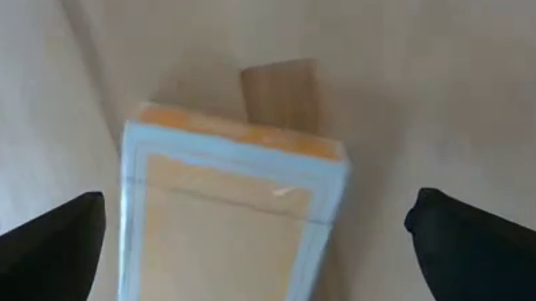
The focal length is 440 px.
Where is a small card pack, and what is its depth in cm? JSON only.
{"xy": [230, 238], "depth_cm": 13.9}
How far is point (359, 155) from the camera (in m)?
0.137
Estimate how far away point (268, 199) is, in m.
0.129
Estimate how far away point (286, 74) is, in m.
0.131
